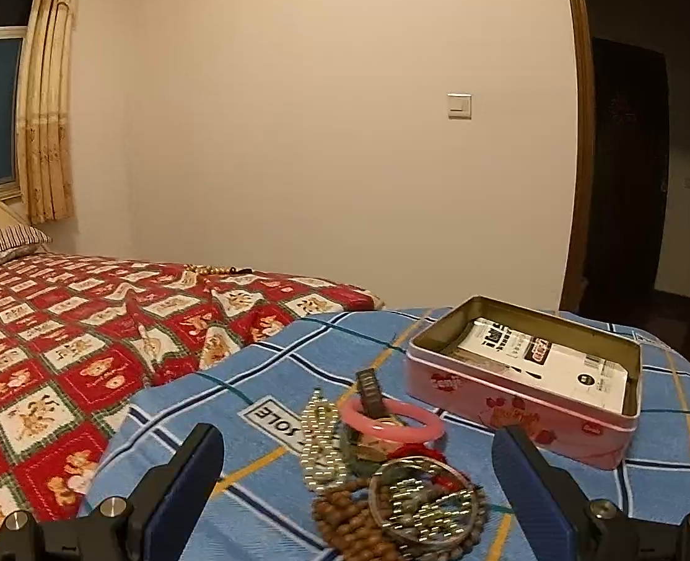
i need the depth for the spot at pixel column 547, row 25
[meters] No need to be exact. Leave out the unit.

1.01

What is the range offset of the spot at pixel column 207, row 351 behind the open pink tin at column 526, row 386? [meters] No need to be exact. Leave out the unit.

0.14

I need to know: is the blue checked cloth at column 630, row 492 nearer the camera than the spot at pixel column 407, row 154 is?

Yes.

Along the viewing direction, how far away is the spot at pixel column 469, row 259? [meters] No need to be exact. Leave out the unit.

1.39

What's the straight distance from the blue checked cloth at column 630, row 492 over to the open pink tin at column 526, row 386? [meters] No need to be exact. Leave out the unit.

0.11

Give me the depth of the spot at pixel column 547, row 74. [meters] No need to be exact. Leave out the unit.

1.08

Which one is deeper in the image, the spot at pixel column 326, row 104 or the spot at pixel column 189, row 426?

spot at pixel column 326, row 104

